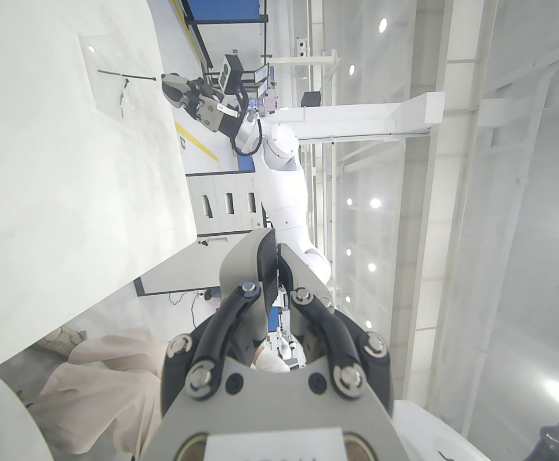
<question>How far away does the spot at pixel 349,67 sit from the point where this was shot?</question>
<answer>Roughly 334 centimetres.</answer>
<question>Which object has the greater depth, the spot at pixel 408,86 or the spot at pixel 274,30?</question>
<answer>The spot at pixel 274,30.</answer>
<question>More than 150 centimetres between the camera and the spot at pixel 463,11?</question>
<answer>Yes.</answer>
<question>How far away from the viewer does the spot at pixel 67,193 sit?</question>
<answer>Roughly 23 centimetres.</answer>
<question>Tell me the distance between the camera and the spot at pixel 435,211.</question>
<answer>Roughly 240 centimetres.</answer>
